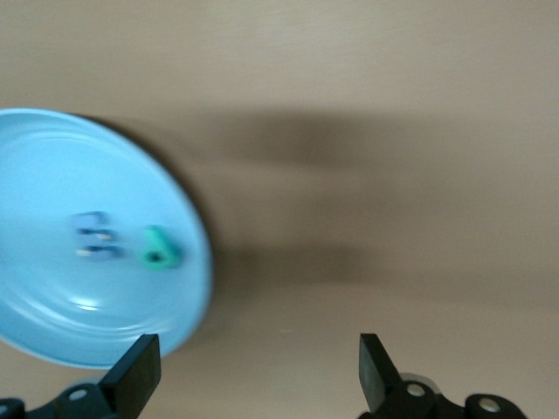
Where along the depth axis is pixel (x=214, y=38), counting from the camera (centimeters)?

20 cm

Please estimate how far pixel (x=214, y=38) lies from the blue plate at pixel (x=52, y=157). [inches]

5 in

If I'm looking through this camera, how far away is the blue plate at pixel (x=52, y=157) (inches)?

9 in

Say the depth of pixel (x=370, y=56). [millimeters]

198 mm

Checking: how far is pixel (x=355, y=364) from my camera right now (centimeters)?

28 cm

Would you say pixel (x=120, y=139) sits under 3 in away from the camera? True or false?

false

